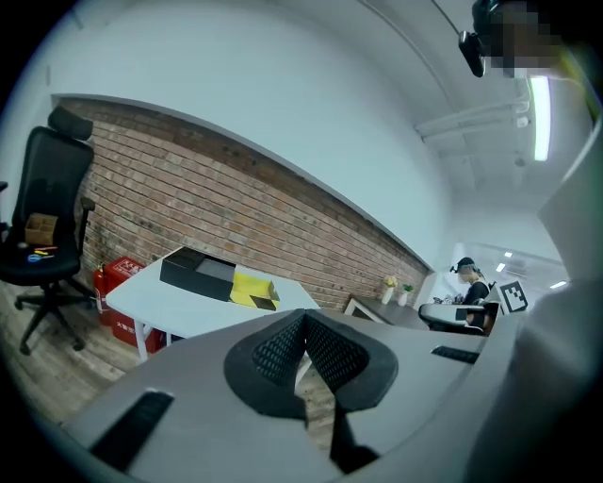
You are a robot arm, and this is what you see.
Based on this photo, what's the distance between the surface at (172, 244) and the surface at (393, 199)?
1675 millimetres
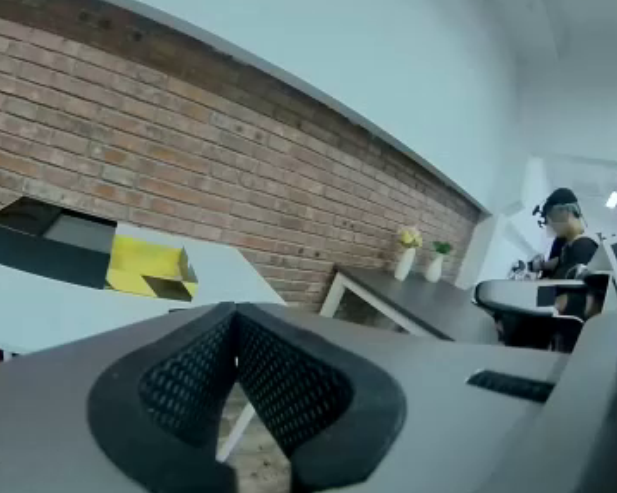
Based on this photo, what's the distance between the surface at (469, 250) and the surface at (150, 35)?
3099 millimetres
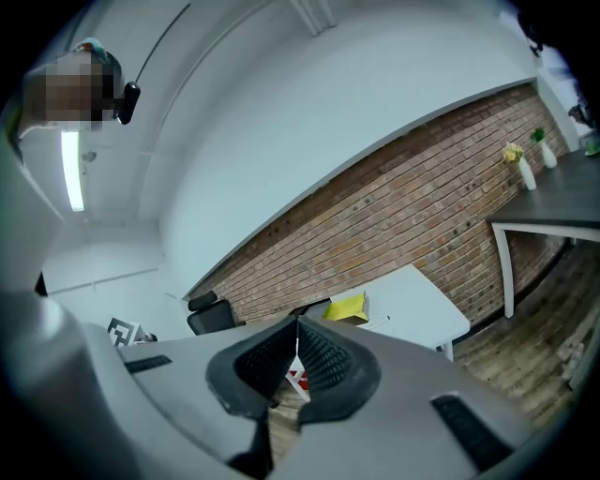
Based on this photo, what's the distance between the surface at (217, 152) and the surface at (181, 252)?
1431 millimetres
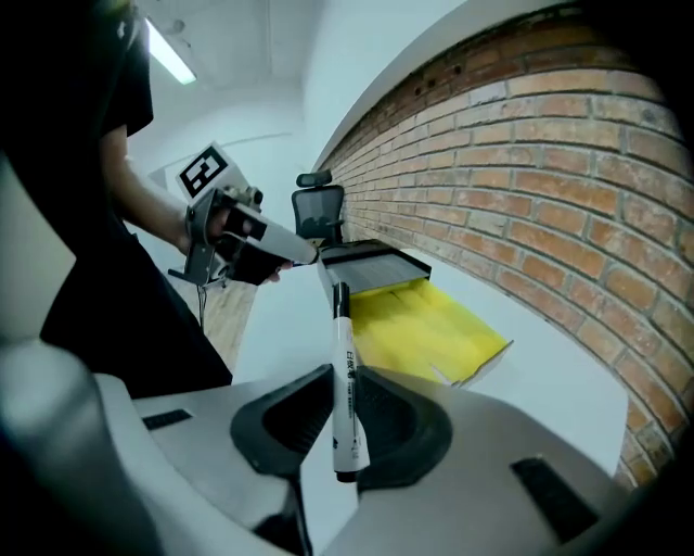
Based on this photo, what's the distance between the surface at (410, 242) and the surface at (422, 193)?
210 millimetres
